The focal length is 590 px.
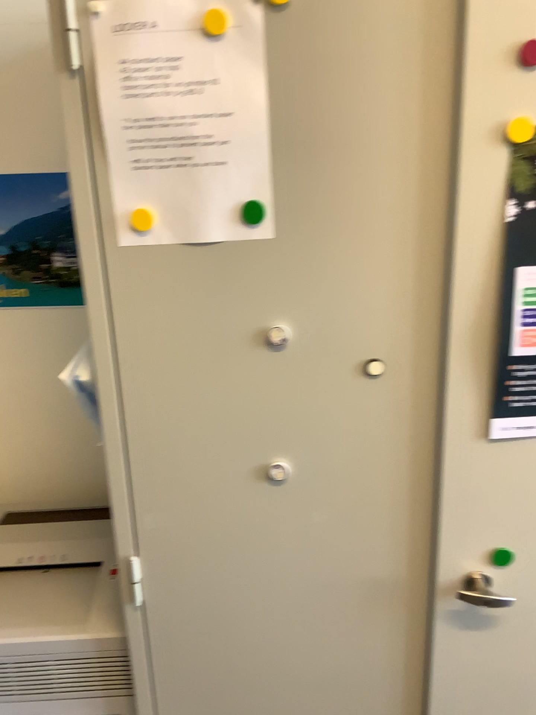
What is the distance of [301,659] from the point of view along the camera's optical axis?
1.00 meters

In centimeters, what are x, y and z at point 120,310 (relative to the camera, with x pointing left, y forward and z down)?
(21, 83, -6)

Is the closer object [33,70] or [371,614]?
[371,614]

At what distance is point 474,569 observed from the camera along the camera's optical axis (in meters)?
0.93

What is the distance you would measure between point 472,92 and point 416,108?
7cm

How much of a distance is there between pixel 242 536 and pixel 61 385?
683mm

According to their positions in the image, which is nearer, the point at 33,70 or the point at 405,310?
the point at 405,310

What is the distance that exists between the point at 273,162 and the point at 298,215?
8cm

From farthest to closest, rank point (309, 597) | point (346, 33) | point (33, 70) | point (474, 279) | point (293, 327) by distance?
point (33, 70), point (309, 597), point (293, 327), point (474, 279), point (346, 33)

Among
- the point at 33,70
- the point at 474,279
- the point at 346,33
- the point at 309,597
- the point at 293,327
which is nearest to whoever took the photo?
the point at 346,33

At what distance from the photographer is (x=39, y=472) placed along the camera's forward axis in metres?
1.48

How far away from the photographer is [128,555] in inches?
37.5

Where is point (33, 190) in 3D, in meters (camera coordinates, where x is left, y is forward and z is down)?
(0.50, 1.28, -0.34)

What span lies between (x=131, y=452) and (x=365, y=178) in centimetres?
52

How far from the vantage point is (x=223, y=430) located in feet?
2.91

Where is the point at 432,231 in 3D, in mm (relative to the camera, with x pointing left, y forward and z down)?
(-219, 784, -155)

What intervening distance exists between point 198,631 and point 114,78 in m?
0.85

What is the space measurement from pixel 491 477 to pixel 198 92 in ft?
2.18

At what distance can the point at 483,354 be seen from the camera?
809mm

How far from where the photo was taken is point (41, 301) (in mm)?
1351

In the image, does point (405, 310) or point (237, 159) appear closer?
point (237, 159)

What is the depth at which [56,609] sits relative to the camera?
1094 mm

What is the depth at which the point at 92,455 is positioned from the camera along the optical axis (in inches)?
57.4
